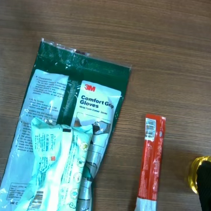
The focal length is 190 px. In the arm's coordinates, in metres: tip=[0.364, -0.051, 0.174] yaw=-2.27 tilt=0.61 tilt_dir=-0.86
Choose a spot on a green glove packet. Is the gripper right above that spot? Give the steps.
Green glove packet: at (80, 100)
Where the gripper would land: (84, 149)
Error right in the image ≈ -0.006 m
Error up in the image ≈ 0.066 m
Image right, in the arm's axes = (cos(yaw), sin(yaw)) = (cos(-2.27), sin(-2.27)) = (-0.644, -0.765)
Image up, in the arm's axes = (-sin(yaw), cos(yaw)) = (0.765, -0.644)
Move = error right × image right + error up × image up = -0.006 × (-0.644, -0.765) + 0.066 × (0.765, -0.644) = (0.054, -0.038) m
Goal = tip + move = (0.364, -0.051) + (0.054, -0.038) = (0.418, -0.089) m
Length of the move = √(0.054² + (-0.038)²) = 0.066 m
Lined up (within 0.02 m)? 0.066 ≥ 0.02, so no
